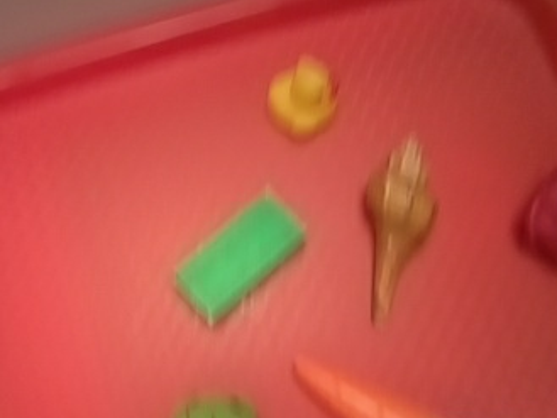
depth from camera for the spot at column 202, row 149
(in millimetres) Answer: Around 291 mm.
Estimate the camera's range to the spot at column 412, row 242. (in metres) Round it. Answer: Around 0.27 m.
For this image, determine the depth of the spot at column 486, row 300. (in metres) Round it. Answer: Around 0.28 m.
